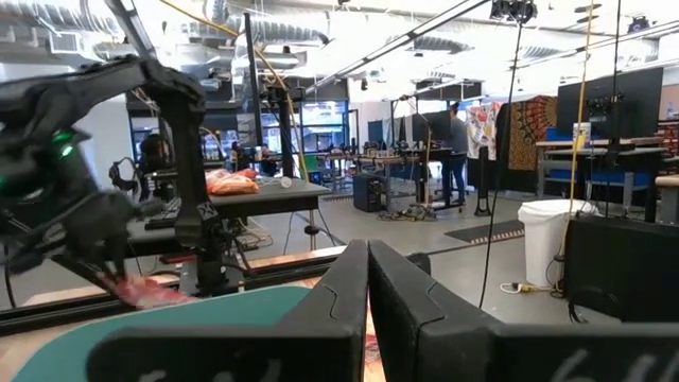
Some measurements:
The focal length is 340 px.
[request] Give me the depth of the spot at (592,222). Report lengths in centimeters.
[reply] Roughly 196.7 centimeters from the viewpoint.
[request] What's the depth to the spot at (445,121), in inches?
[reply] It's about 179.9 inches away.
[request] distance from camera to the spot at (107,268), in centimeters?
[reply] 47.2 centimeters.
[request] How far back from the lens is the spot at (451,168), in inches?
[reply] I'd say 191.5 inches.
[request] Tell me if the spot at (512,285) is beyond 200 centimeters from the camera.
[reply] yes
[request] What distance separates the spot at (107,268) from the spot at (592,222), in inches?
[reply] approx 92.2 inches
